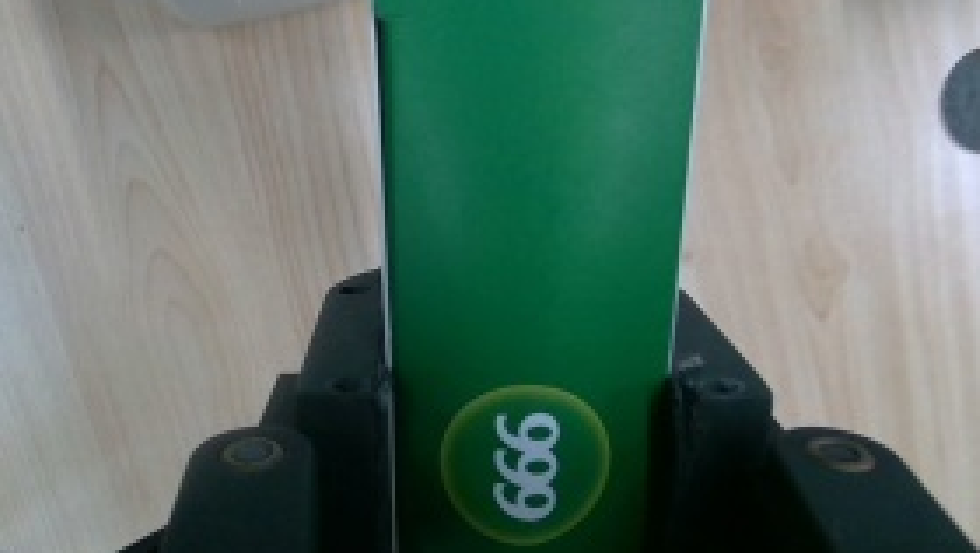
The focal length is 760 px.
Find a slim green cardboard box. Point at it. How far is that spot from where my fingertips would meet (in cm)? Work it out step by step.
Where the fingertips would meet: at (499, 352), depth ≈ 11.2 cm
Slim green cardboard box: at (540, 29), depth ≈ 7.1 cm
Ahead = object depth - fingertip depth = 7.1 - 11.2 = -4.1 cm
Right of the fingertips ≈ 0.1 cm
Down from the fingertips ≈ -3.3 cm
Straight-line distance = sqrt(ahead^2 + right^2 + down^2) = sqrt((-4.1)^2 + 0.1^2 + (-3.3)^2) = 5.3 cm
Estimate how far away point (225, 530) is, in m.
0.063
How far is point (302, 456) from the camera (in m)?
0.073
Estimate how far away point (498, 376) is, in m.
0.081
